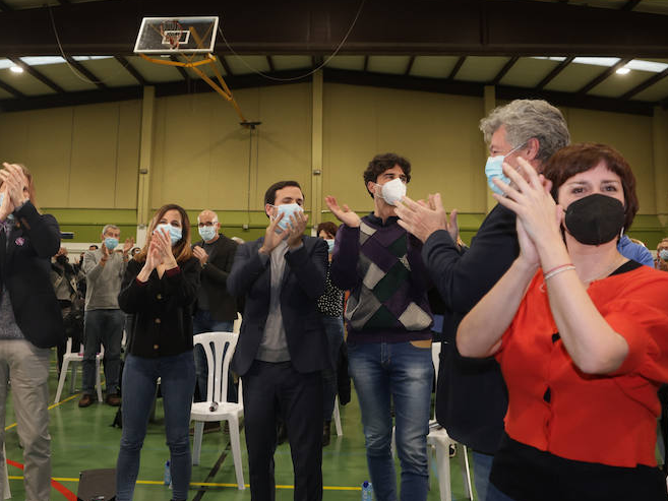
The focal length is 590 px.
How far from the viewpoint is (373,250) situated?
256 cm

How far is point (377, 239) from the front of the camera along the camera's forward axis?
2.57 metres

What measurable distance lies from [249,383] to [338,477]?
1.86 m

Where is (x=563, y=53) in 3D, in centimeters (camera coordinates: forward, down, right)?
(1055, -361, 416)

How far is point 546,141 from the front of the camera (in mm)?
1516

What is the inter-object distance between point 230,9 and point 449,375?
1025 cm

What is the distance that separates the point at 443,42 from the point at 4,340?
30.0ft

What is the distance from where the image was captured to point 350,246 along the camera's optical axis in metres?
2.39

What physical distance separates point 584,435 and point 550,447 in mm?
69

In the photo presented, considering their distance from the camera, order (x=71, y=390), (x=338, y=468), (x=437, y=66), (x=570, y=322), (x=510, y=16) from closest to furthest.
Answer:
(x=570, y=322) → (x=338, y=468) → (x=71, y=390) → (x=510, y=16) → (x=437, y=66)

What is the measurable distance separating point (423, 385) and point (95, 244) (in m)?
14.0

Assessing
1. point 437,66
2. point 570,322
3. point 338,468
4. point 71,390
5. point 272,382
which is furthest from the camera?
point 437,66

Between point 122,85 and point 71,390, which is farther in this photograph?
point 122,85

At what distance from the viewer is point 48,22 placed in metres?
10.8

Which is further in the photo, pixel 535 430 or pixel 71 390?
pixel 71 390

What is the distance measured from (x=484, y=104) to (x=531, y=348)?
15.4 m

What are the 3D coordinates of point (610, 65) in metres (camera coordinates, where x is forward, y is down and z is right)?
(13.20, -4.22, 6.25)

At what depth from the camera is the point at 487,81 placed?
1528 centimetres

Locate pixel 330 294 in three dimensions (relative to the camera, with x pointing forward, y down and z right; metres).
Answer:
(3.26, 0.23, -0.02)

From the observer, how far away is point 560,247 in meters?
1.01

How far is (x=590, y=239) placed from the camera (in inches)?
42.5

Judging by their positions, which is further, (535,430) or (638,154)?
(638,154)

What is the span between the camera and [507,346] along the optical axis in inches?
47.9
